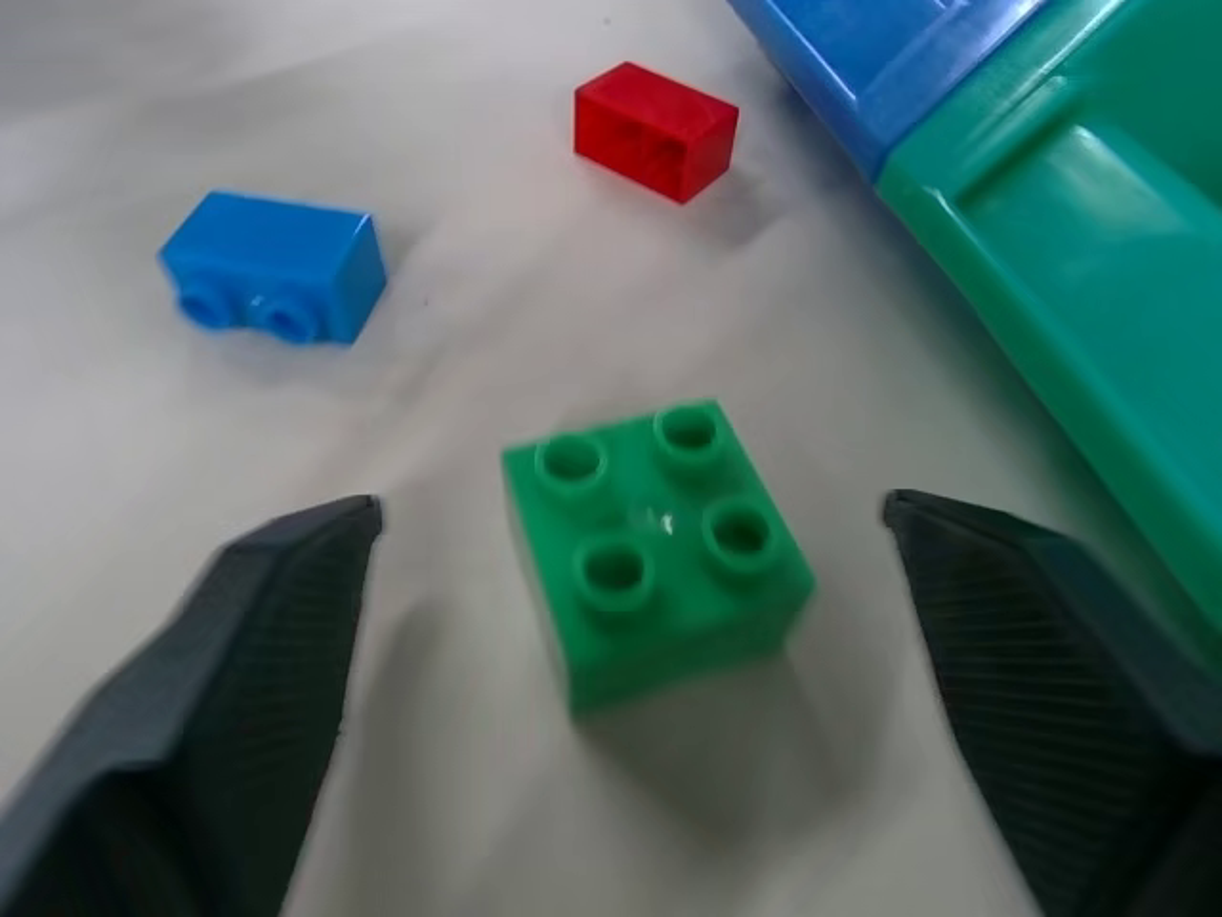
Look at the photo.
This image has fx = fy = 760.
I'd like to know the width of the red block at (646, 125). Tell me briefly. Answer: Something like 0.024 metres.
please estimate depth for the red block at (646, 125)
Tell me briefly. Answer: 0.168 metres from the camera.
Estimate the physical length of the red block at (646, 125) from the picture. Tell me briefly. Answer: Best guess, 0.039 metres.
